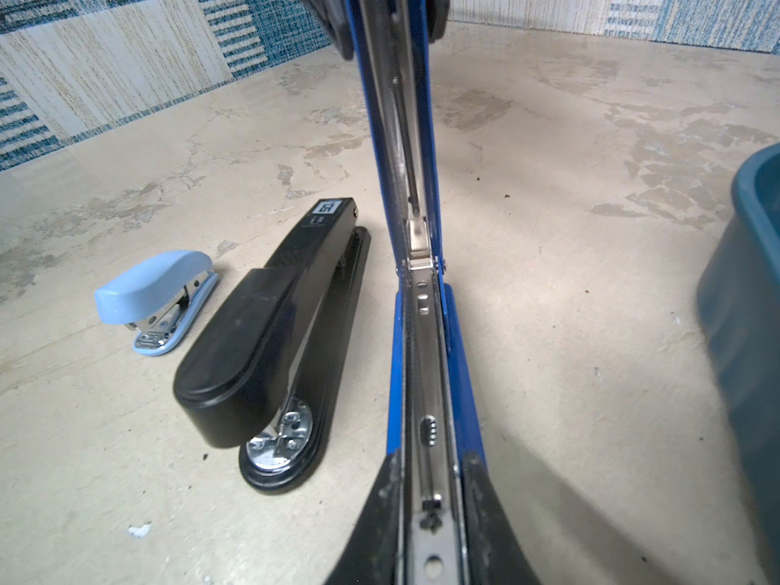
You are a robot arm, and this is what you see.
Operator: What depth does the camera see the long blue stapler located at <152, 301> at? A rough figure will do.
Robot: It's roughly 18cm from the lens.
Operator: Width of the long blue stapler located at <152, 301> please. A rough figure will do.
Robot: The long blue stapler located at <152, 301>: about 6cm.
